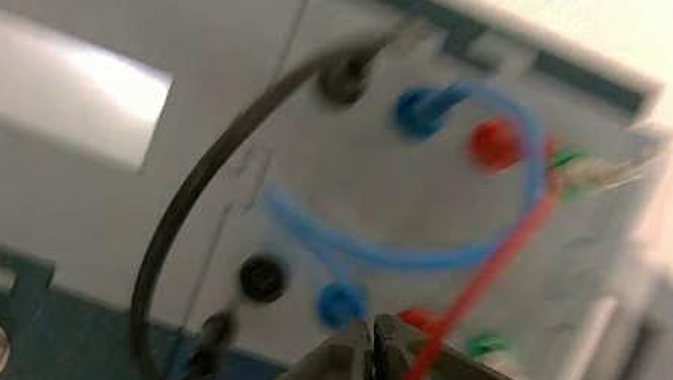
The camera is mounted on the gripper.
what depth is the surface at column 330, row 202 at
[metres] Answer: 0.182m
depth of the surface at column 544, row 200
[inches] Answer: 7.6in
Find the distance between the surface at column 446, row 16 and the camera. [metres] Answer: 0.181m
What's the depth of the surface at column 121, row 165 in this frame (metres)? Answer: 0.174m
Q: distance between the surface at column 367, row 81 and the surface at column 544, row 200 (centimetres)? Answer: 6.4cm
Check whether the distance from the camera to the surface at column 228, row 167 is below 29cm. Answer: yes
